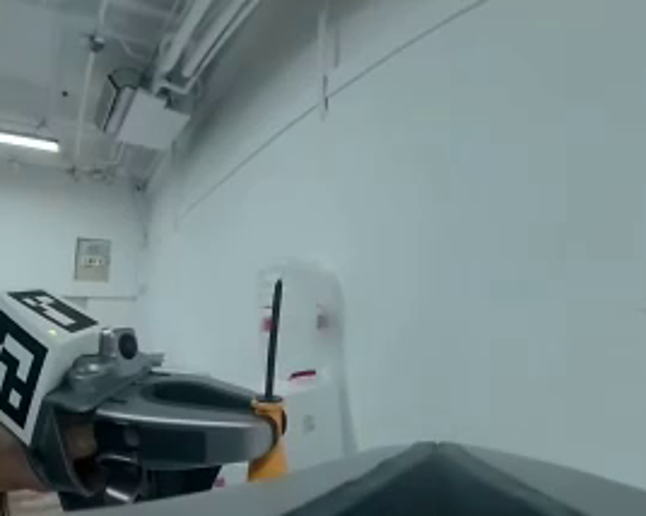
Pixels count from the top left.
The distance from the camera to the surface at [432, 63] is 1.16 meters.
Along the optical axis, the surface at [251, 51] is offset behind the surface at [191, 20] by 0.72 meters.
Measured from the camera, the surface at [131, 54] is 2.80 meters away.
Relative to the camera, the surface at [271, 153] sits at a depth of 2.11 meters.
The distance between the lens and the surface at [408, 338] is 1.15 meters.
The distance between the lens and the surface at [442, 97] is 1.11 meters.
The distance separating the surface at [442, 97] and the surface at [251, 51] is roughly 2.08 meters.
